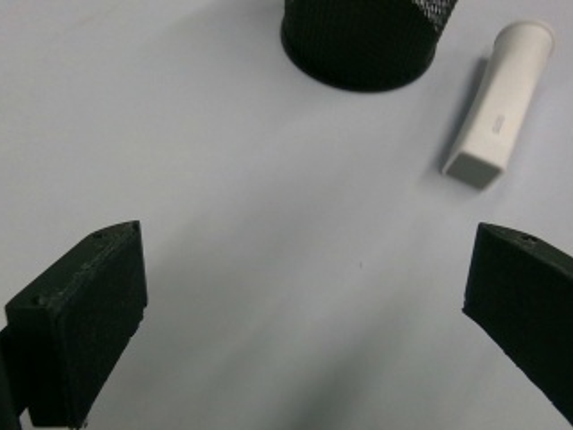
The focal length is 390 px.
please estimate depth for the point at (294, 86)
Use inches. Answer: 7.8 in.
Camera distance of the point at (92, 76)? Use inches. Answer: 7.7 in.
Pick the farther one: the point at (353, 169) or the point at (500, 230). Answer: The point at (353, 169).
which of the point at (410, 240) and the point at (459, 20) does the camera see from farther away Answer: The point at (459, 20).
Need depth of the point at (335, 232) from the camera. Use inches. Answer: 6.4 in.
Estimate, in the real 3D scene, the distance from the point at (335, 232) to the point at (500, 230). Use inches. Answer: 3.0 in.
